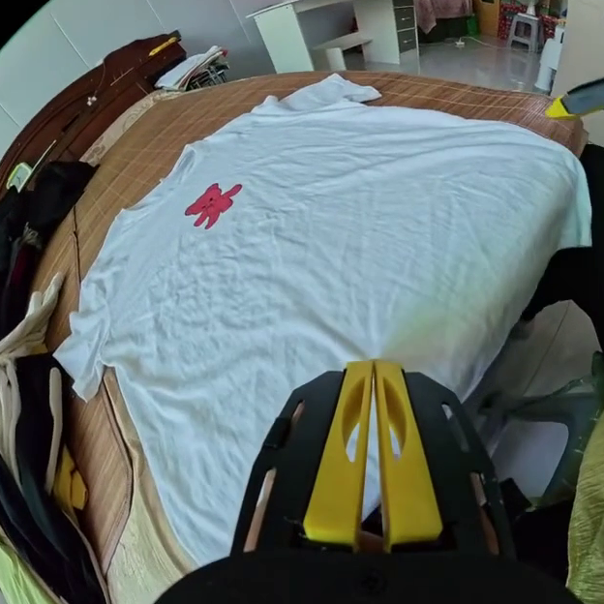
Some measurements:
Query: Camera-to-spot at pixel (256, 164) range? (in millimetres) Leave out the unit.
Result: 502
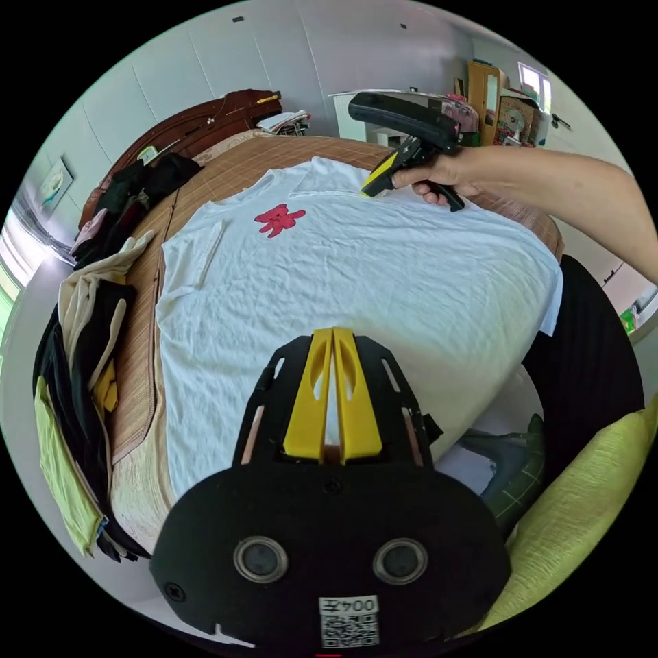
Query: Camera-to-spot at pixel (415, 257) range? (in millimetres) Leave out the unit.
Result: 244
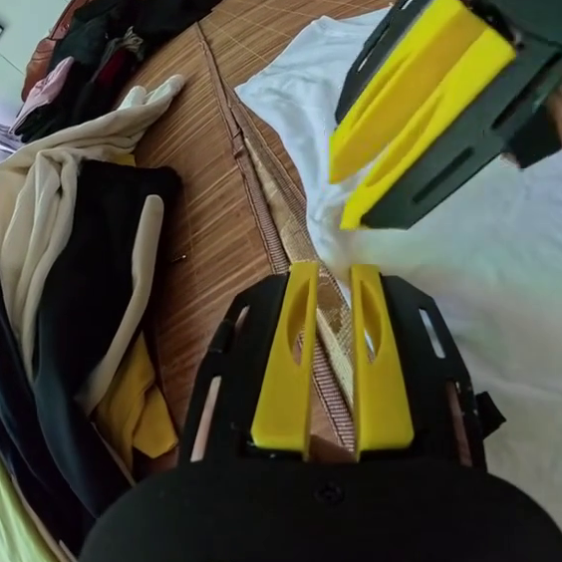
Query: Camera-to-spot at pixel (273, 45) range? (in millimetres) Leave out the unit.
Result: 428
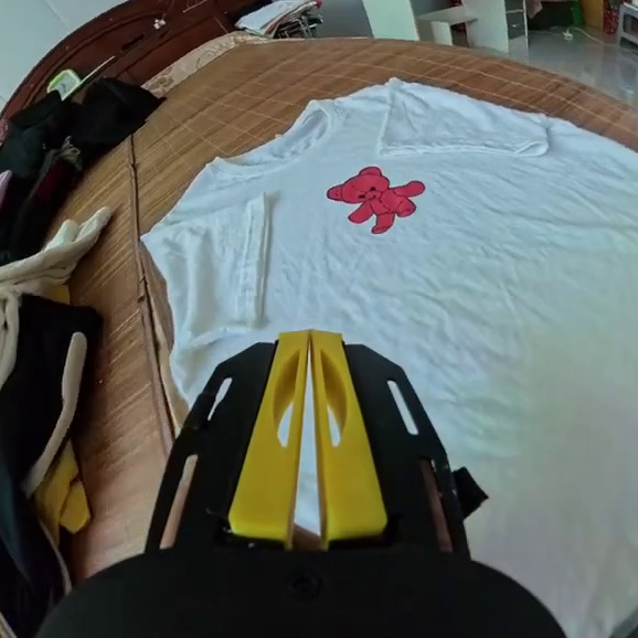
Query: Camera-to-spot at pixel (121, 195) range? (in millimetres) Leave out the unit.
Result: 708
